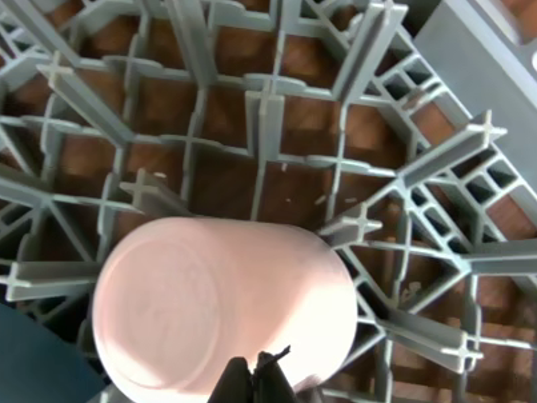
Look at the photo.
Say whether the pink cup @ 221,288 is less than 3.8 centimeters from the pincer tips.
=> yes
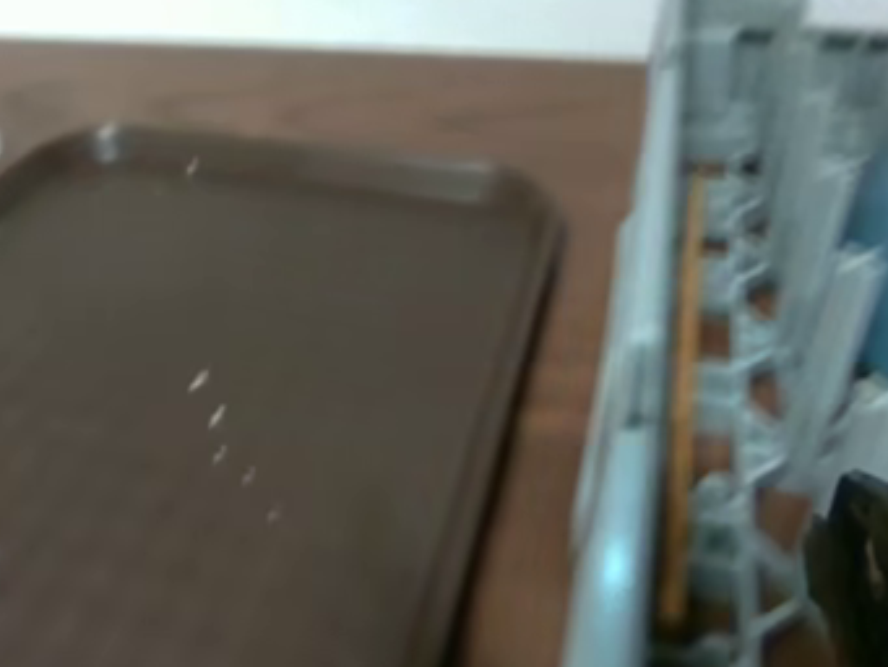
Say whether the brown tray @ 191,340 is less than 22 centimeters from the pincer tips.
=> no
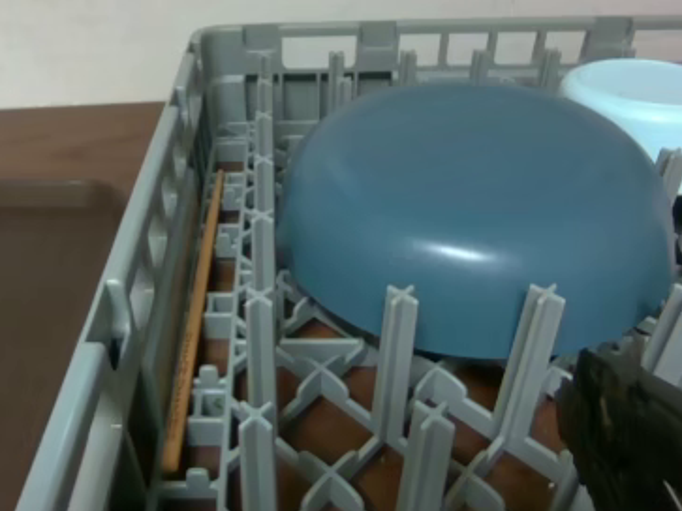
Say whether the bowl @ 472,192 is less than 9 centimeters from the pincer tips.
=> no
